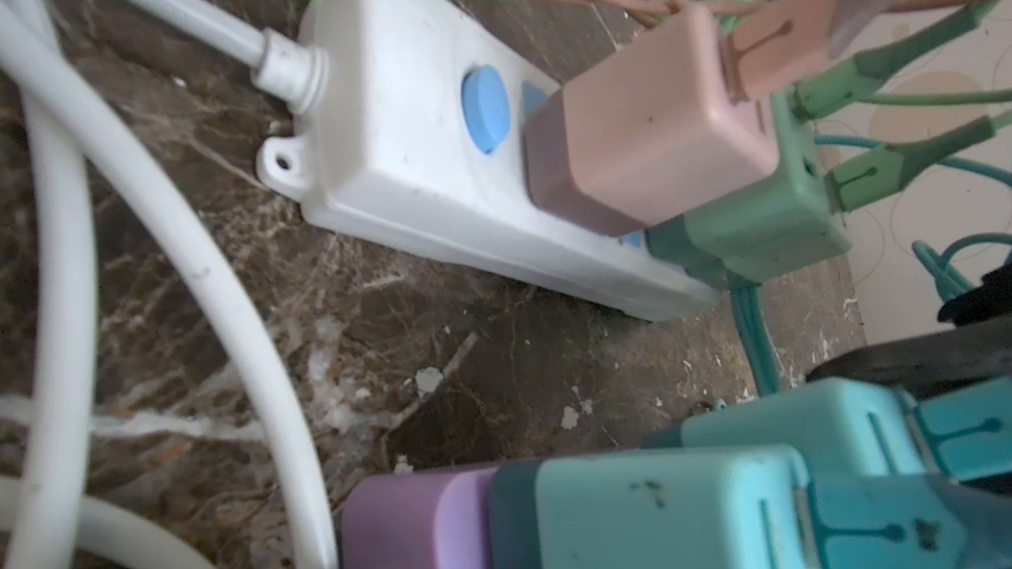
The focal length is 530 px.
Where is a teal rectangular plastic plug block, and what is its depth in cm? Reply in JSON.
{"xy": [647, 545], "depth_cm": 7.6}
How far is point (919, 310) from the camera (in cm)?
62.1
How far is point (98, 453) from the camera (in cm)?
8.7
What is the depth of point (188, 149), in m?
0.106
